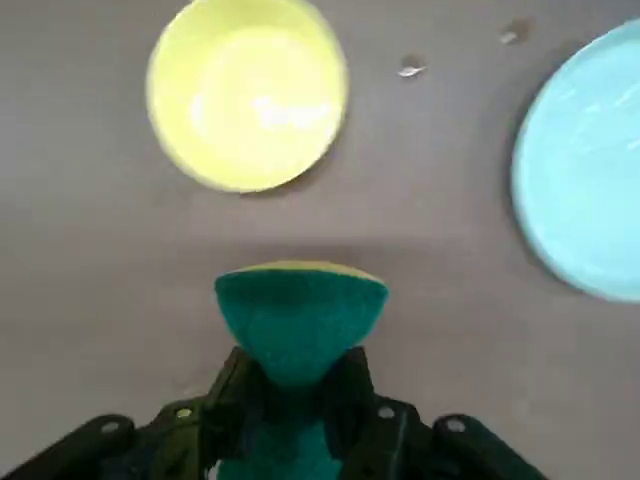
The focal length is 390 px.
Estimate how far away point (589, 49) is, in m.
0.24
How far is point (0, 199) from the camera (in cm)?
29.8
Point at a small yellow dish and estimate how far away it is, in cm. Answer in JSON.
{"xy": [247, 74], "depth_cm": 26.7}
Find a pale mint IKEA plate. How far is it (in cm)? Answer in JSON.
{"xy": [576, 155], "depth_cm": 26.7}
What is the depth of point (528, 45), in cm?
26.3
